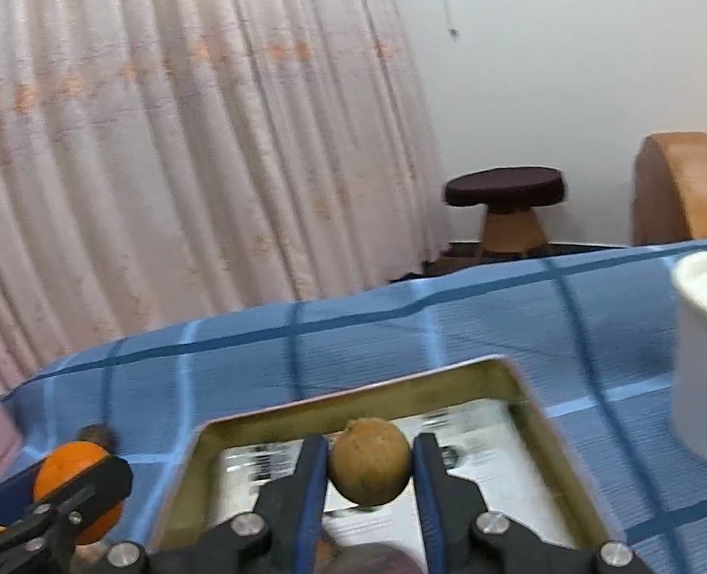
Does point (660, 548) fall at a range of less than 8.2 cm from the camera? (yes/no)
no
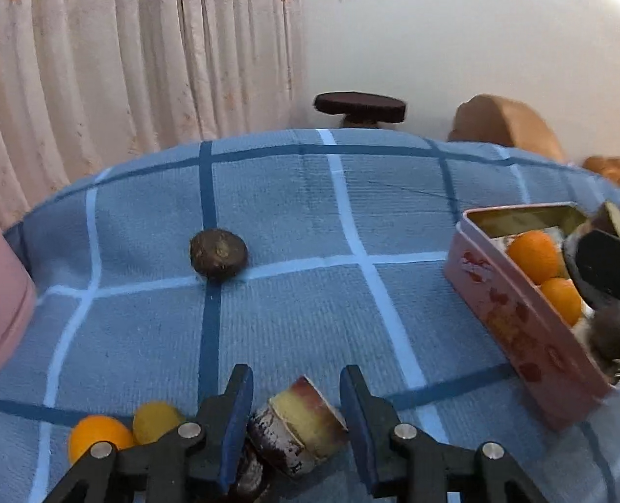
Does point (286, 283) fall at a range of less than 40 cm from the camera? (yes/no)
yes
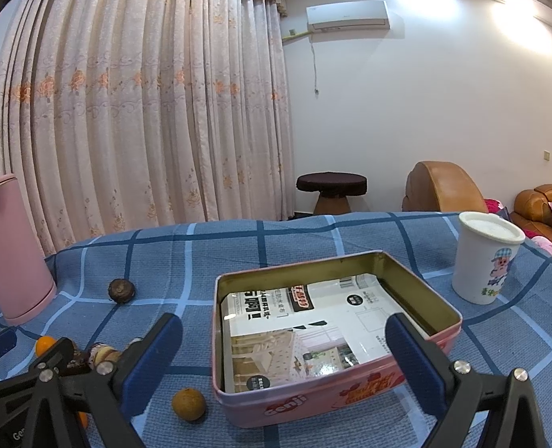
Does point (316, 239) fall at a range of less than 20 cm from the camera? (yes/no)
no
